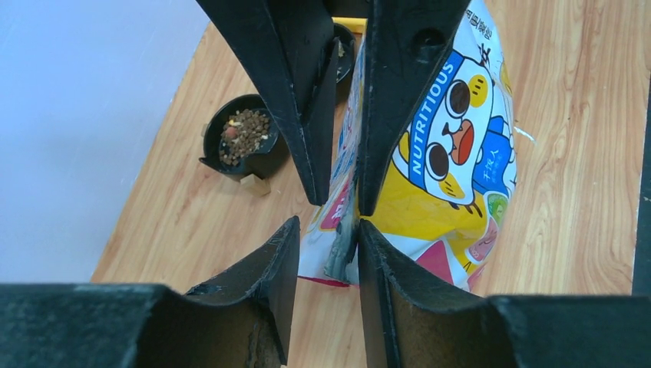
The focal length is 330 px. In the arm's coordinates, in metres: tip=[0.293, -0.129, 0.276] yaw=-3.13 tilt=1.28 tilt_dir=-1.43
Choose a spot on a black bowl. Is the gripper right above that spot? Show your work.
Black bowl: pixel (261, 164)
Where the gripper would land: (415, 280)
Offset right in the picture ≈ -0.186 m
Offset up in the picture ≈ 0.151 m
Picture right, in the arm's axes = (cos(yaw), sin(yaw)) = (cos(-3.13), sin(-3.13)) = (-1.000, -0.012)
Picture up, in the arm's axes = (-sin(yaw), cos(yaw)) = (0.012, -1.000)
Move = offset right * picture right + offset up * picture up = -0.186 * (-1.000, -0.012) + 0.151 * (0.012, -1.000) = (0.188, -0.149) m
New position = tip + move = (0.293, -0.129) + (0.188, -0.149) = (0.481, -0.278) m
Distance to move = sqrt(0.188^2 + (-0.149)^2) = 0.240 m
Lined up (within 0.02 m)? 0.240 >= 0.02, so no
